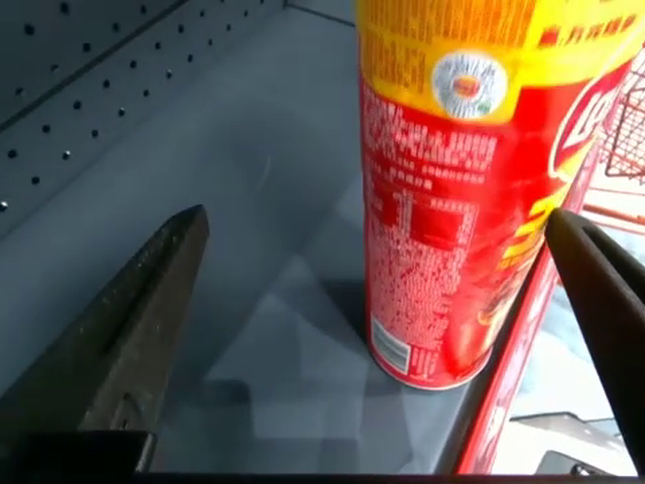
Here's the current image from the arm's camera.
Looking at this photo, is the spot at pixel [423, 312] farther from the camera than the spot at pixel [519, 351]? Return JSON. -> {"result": false}
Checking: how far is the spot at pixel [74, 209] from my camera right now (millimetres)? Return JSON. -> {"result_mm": 289}
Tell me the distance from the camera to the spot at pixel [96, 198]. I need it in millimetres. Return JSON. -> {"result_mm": 294}
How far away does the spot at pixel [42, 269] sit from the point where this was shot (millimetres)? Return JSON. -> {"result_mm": 264}
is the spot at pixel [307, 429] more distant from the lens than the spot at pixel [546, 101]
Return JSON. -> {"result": true}
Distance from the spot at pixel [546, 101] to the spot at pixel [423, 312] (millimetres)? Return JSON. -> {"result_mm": 85}
